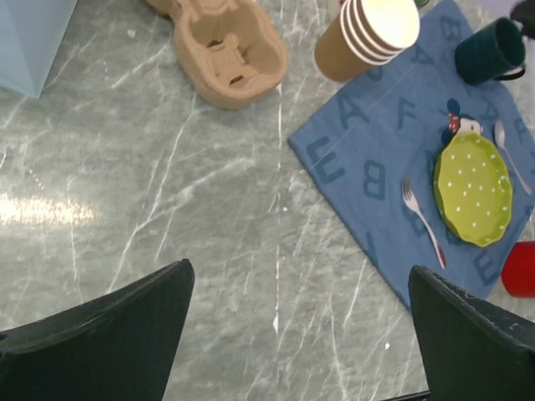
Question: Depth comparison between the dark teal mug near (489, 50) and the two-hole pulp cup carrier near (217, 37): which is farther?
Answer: The dark teal mug sits farther back.

